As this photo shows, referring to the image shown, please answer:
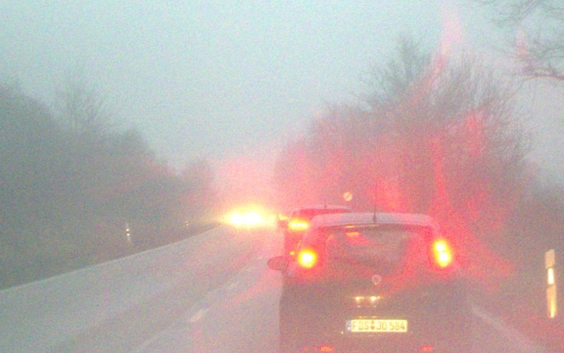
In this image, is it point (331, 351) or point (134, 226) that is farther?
point (134, 226)

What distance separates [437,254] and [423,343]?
0.74 m

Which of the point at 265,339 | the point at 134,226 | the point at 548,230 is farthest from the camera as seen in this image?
the point at 134,226

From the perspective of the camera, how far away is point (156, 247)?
7907 cm

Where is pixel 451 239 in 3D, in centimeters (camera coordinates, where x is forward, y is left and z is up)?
(1878, -140, -51)

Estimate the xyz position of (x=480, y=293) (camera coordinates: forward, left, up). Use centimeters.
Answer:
(1858, -161, -94)

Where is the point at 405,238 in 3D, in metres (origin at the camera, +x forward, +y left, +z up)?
(18.84, -1.02, -0.51)

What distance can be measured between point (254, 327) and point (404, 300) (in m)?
1.24

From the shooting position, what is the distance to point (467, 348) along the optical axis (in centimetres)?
1860

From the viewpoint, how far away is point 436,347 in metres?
18.6

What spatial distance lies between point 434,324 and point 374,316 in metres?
0.50

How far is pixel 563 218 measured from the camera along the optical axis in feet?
94.9

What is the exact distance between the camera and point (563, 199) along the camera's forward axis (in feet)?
94.8

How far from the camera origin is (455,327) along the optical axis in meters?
18.6

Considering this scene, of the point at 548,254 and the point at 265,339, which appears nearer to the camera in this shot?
the point at 265,339

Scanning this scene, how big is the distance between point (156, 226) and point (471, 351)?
199ft

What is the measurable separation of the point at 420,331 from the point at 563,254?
10.5 meters

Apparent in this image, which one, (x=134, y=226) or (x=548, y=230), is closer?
(x=548, y=230)

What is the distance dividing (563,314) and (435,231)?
10536 millimetres

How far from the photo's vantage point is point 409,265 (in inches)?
733

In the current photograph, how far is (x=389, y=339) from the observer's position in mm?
18619

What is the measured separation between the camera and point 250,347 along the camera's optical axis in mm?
18541

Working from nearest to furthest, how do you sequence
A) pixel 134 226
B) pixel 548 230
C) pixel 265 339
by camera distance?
pixel 265 339 < pixel 548 230 < pixel 134 226
